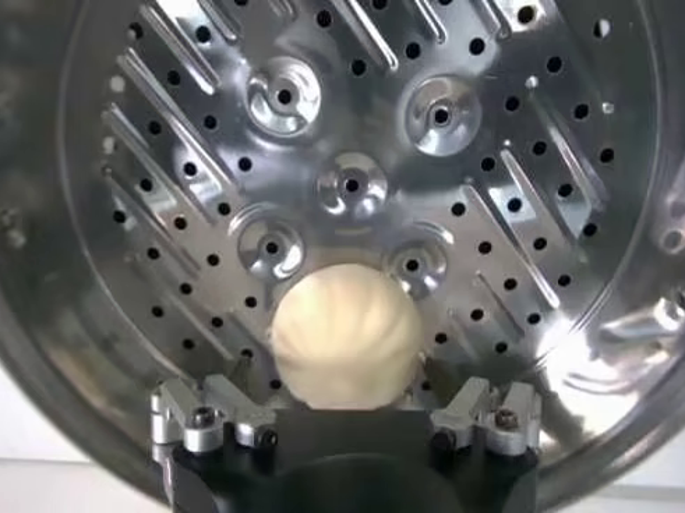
The spot at (x=680, y=236) is at a depth of 206 millimeters.
When the spot at (x=497, y=292) and the spot at (x=64, y=326) are compared by distance to the camera, the closer is the spot at (x=64, y=326).
Relative to the spot at (x=25, y=63), the spot at (x=23, y=431) is further back by 261 millimeters.
The depth of the spot at (x=60, y=148) is 206 millimeters.
